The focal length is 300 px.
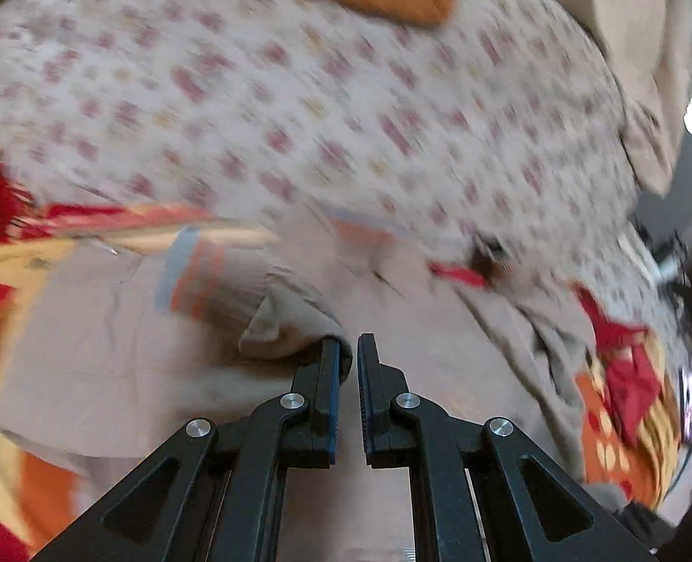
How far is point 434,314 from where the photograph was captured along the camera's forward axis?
0.31m

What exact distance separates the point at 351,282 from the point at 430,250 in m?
0.14

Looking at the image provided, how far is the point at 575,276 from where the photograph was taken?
0.46 meters

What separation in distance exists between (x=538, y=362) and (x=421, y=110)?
337 mm

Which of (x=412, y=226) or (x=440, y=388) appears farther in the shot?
(x=412, y=226)

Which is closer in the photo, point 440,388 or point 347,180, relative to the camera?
point 440,388

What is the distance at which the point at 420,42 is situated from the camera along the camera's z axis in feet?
0.96

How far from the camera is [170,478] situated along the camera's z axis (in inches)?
2.04

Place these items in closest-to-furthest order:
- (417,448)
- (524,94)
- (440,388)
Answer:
(417,448)
(440,388)
(524,94)

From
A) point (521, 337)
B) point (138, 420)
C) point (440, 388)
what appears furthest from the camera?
point (521, 337)

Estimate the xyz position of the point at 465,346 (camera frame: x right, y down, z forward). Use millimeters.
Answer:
(123, 68, 292)

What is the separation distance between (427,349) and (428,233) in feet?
0.55

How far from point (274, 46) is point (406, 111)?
181 millimetres

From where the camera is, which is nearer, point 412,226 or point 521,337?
point 521,337

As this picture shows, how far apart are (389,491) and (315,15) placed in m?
0.47

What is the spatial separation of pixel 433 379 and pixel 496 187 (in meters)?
0.30

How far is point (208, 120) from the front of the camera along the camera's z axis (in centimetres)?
27.4

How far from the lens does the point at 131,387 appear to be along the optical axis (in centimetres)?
15.4

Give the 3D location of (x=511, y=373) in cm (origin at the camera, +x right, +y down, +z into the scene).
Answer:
(17.8, 10.0, 28.1)

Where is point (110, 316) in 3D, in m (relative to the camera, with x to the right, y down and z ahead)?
(-0.180, 0.029, 0.180)

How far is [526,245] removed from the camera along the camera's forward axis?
1.417ft

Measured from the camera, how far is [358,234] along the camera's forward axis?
34.2 cm

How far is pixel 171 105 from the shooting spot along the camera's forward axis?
0.845 ft
